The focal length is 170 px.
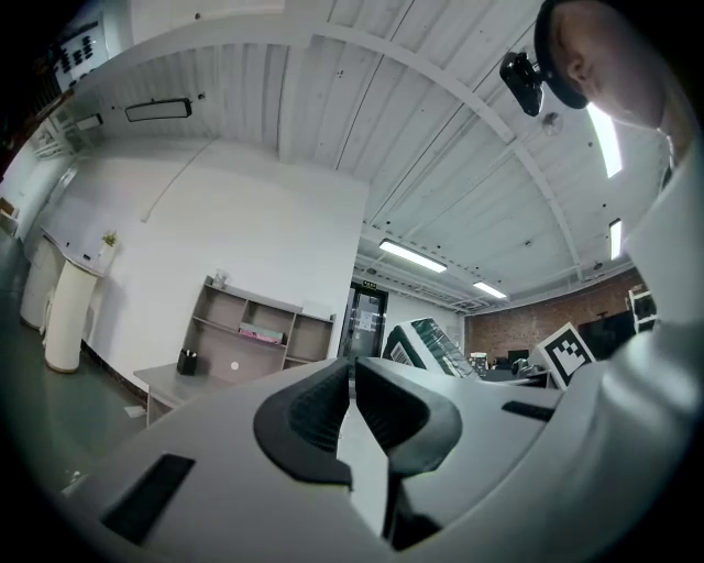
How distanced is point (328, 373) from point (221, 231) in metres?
1.456

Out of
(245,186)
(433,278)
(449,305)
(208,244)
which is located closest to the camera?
(208,244)

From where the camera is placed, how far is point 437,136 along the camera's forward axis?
1.161m

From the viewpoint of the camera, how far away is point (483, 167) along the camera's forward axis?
4.167 feet

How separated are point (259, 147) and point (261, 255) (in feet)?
4.508

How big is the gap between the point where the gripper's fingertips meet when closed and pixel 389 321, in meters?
4.394

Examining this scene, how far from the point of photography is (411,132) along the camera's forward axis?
1.189 meters

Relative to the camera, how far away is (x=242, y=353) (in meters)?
0.891

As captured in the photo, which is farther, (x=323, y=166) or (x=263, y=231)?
(x=323, y=166)

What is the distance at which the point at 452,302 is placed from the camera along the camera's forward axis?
4.694 meters

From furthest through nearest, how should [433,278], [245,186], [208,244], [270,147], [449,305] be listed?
[449,305] → [433,278] → [270,147] → [245,186] → [208,244]

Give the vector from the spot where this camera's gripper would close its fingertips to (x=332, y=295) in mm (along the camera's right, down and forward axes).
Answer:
(-152, 74, 1121)

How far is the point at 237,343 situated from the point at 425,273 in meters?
3.560

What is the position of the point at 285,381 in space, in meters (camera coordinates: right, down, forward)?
(-0.034, 0.052, 0.073)

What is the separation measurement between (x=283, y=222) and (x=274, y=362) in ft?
3.452

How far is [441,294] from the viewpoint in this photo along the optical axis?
4.322 m

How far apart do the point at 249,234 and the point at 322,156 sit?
1.188m

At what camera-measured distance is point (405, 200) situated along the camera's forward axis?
196.5cm

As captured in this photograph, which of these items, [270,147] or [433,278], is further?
[433,278]

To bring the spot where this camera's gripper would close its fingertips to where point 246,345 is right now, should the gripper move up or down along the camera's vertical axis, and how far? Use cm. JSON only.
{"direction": "down", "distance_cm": 37.9}

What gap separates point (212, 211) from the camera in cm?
107.5

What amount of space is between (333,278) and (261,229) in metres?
0.700

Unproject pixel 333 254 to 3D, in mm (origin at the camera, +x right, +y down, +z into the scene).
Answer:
(-148, -195, 1340)

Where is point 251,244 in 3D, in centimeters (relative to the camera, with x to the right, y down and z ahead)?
(-75.7, -25.4, 112.5)

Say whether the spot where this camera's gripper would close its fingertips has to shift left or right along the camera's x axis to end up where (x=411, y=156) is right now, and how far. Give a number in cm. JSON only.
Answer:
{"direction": "right", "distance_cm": 60.3}

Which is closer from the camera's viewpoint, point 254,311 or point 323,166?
point 254,311

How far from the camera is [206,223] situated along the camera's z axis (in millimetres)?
1030
